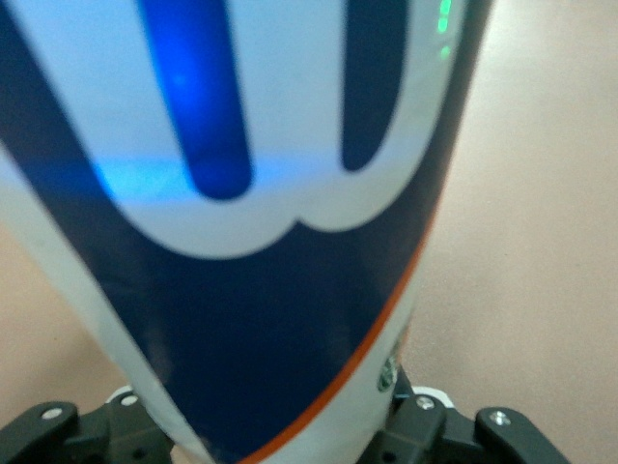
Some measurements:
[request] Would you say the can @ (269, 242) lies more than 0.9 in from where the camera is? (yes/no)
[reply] Yes.
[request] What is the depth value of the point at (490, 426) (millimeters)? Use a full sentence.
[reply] The distance from the camera to the point at (490, 426) is 101 mm.
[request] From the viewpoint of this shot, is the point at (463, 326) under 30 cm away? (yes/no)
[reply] Yes.
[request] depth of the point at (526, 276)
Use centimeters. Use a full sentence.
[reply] The distance from the camera to the point at (526, 276) is 23.8 cm.
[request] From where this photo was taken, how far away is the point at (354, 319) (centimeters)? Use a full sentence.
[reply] The distance from the camera to the point at (354, 319) is 6.8 cm.
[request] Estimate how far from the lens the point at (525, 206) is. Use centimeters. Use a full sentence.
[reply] The point at (525, 206) appears at a camera distance of 29.0 cm.
